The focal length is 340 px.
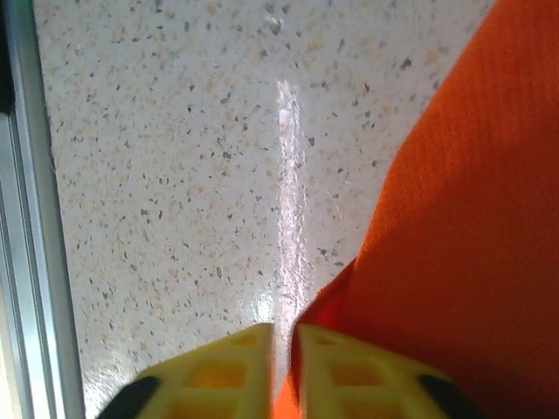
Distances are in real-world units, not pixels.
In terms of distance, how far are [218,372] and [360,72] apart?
0.091 meters

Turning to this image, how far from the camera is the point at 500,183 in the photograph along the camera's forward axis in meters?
0.079

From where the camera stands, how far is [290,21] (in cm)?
11.1

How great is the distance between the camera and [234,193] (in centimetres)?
13.1

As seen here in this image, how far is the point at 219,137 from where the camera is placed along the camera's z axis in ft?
0.430

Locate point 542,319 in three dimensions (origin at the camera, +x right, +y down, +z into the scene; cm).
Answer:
(6.0, 2.4, 7.7)

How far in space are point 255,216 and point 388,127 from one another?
2.21 inches

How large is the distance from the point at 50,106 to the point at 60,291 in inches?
4.17

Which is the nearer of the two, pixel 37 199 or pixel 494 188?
pixel 494 188

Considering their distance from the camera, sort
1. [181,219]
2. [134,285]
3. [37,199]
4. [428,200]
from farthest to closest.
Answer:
[37,199] → [134,285] → [181,219] → [428,200]

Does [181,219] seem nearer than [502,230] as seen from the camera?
No

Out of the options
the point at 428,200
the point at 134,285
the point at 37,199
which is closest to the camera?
the point at 428,200

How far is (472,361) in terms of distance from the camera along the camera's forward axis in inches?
3.32

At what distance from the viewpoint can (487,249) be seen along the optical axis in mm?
81

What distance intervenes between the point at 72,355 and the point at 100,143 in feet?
0.437

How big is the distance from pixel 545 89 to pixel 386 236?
48 mm

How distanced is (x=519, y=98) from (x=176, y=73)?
117 mm

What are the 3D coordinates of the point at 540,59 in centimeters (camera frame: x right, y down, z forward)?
(5.6, -3.3, 7.3)

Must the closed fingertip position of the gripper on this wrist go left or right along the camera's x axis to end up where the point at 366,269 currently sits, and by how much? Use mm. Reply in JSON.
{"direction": "right", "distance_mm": 22}

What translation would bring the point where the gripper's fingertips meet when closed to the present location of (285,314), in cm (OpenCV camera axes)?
(0.0, 0.3, 3.5)

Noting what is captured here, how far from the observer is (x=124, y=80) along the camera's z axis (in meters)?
0.151

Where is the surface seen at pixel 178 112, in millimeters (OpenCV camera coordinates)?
(-42, -41, 139)

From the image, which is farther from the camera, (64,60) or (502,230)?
(64,60)

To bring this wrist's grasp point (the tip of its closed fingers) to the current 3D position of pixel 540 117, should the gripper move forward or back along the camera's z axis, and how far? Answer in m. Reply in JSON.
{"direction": "back", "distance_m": 0.019}

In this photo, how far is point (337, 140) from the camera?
4.31 inches

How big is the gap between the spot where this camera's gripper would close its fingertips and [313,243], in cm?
3.7

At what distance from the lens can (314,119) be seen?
0.368 feet
